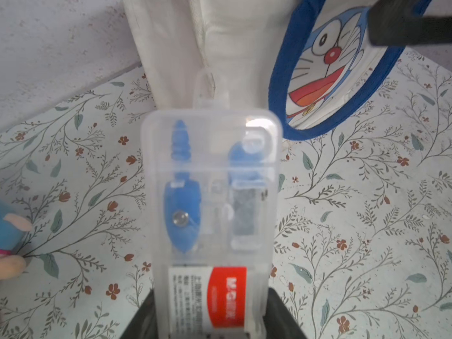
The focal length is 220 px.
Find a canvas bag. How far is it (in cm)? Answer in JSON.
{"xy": [281, 39], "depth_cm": 14.8}
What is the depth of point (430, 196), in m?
0.318
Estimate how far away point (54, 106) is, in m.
0.381
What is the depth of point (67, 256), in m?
0.281
